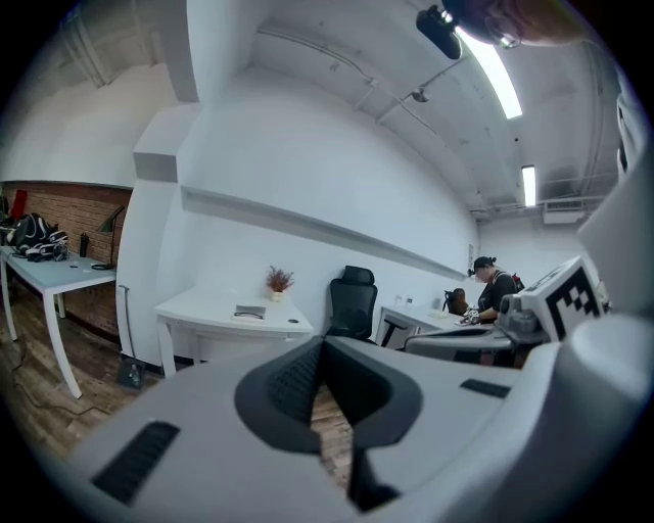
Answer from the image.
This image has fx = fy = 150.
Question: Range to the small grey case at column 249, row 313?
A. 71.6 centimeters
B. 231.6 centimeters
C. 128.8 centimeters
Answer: A. 71.6 centimeters

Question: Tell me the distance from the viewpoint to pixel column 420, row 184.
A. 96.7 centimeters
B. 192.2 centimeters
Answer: B. 192.2 centimeters

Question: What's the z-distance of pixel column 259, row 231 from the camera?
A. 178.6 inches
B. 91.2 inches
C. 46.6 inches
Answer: C. 46.6 inches

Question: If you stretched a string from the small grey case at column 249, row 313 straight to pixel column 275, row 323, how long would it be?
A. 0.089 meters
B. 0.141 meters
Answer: B. 0.141 meters

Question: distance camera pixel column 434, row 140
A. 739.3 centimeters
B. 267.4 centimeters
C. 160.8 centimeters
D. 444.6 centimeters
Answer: C. 160.8 centimeters

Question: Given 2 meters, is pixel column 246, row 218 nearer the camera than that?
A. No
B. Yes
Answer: B. Yes

